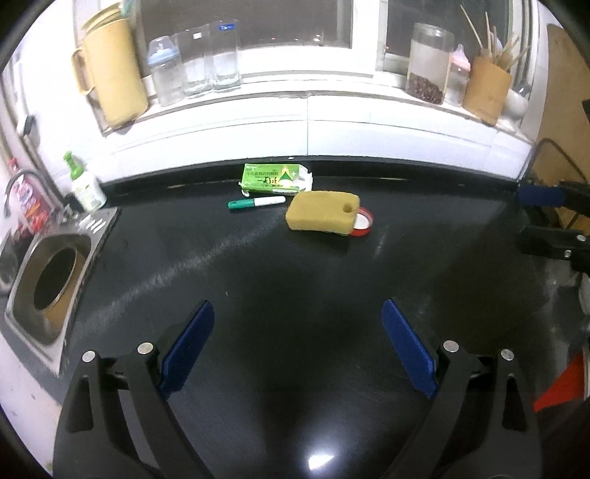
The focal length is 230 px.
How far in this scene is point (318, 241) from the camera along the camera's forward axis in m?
0.338

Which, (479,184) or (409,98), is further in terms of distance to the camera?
(479,184)

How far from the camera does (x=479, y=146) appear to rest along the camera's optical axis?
0.361 meters

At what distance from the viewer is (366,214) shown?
0.350 metres

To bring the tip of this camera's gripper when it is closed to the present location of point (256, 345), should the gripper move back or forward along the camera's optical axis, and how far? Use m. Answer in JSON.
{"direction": "forward", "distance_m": 0.113}

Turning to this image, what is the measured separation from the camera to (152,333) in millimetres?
245

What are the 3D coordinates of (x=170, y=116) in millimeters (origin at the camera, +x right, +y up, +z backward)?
(-233, 229, -330)

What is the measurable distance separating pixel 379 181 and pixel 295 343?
0.348 meters

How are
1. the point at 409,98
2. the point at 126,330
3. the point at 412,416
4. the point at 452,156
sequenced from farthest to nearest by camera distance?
the point at 452,156, the point at 409,98, the point at 126,330, the point at 412,416

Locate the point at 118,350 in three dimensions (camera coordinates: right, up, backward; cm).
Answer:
(-25.4, -16.0, -22.1)

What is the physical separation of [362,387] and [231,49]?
571mm

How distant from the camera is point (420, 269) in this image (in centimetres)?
30.0

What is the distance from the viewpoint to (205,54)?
0.991 ft

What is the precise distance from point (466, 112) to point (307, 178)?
1.277 feet

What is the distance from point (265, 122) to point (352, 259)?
276mm

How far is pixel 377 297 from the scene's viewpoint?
0.278 metres

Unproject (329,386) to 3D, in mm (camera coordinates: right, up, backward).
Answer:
(38, -164, -211)

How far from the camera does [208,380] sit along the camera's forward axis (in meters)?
0.214

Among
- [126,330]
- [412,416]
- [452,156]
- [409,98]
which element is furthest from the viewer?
[452,156]

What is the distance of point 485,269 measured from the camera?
11.41 inches

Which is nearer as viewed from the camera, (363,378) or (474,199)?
(363,378)

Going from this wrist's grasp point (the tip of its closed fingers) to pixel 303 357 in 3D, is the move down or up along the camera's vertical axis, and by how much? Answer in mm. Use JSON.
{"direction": "down", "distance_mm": 101}

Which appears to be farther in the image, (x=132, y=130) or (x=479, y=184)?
(x=479, y=184)

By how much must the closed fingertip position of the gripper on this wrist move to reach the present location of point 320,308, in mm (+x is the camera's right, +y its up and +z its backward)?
(31, -51, -142)

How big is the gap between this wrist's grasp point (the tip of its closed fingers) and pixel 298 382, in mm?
150

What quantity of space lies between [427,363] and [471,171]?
1.813 ft

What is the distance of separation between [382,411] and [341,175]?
40.6cm
